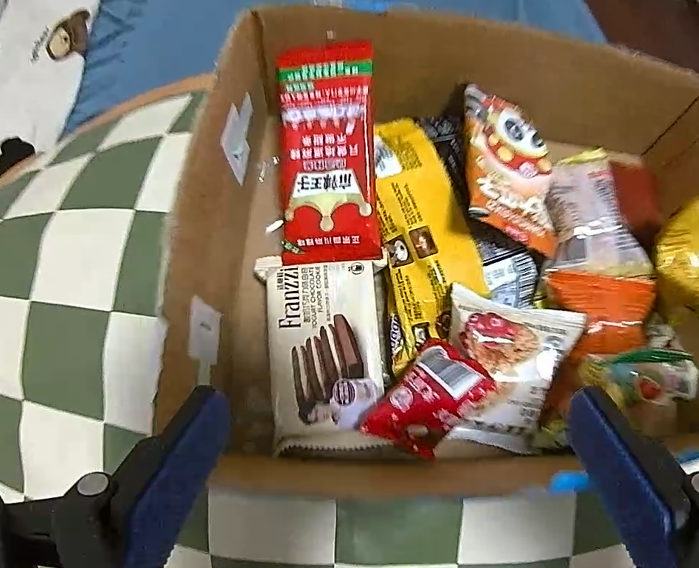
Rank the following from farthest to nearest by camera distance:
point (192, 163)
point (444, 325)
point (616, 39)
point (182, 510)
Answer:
point (616, 39)
point (444, 325)
point (192, 163)
point (182, 510)

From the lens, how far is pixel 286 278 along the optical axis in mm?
256

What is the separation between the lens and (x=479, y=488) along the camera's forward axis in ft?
0.533

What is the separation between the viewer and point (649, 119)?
275mm

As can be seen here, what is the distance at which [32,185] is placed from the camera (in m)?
0.339

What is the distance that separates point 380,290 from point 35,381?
0.256 metres

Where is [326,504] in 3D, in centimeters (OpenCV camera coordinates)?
(-1.7, 13.6, 25.7)

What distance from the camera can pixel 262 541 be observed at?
251 mm

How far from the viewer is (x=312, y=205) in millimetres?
260

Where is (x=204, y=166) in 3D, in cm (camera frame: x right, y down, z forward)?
(-7.4, -5.8, 21.5)

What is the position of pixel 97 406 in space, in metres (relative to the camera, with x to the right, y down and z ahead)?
(-0.169, 0.082, 0.262)

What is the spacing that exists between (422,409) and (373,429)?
0.026 m

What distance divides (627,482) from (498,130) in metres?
0.238

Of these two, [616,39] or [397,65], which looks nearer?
[397,65]

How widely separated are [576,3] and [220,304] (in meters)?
1.012

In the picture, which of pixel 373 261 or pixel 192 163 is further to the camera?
pixel 373 261

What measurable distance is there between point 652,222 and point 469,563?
0.924 feet

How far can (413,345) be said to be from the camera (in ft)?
0.829

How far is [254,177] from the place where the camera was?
0.978ft

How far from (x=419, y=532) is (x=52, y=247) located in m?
0.323

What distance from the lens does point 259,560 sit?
24.8 cm

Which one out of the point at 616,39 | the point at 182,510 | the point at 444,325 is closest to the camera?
the point at 182,510
